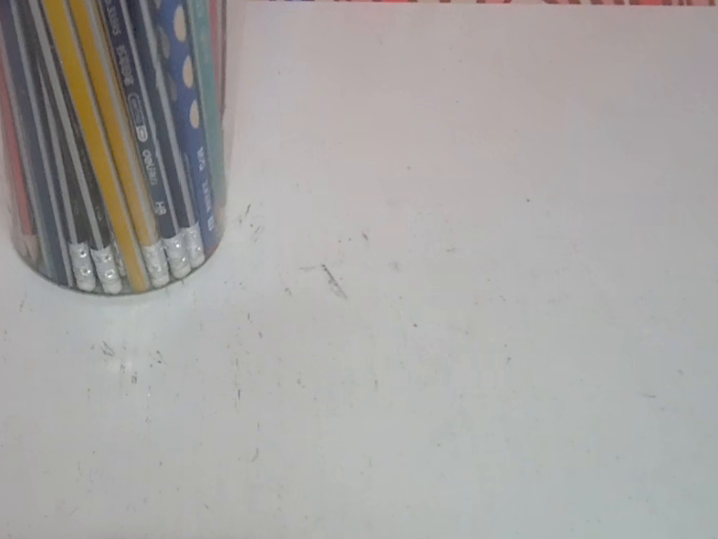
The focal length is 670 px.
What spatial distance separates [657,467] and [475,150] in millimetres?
148

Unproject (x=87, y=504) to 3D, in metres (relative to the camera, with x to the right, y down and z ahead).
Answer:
(-0.073, 0.061, 0.171)

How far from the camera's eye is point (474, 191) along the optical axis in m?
0.311

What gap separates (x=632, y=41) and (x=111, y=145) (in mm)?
312

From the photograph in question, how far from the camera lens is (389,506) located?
0.196 m

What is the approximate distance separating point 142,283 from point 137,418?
0.174ft

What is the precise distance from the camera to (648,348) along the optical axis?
26.4 centimetres

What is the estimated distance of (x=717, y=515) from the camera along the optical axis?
22.2cm

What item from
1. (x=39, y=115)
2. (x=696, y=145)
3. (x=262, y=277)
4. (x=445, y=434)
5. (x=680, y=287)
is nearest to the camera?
(x=39, y=115)

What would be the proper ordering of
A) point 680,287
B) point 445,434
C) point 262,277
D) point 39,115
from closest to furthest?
point 39,115 < point 445,434 < point 262,277 < point 680,287

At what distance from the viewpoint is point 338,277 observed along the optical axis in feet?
0.848

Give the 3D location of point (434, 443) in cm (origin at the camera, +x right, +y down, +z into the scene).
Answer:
(2.0, 4.9, 21.6)

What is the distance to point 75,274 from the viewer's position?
0.728 feet

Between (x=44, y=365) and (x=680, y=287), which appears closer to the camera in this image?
(x=44, y=365)

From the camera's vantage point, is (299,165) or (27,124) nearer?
(27,124)

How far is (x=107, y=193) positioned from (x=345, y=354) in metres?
0.092

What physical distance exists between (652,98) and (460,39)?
0.090m

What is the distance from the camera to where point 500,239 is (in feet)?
0.956

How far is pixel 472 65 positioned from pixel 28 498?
0.300 metres

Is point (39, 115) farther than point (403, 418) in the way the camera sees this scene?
No

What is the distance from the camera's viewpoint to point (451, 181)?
0.313 m

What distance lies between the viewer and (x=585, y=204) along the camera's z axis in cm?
31.8

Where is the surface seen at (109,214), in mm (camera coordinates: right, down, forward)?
(-80, -18, 213)
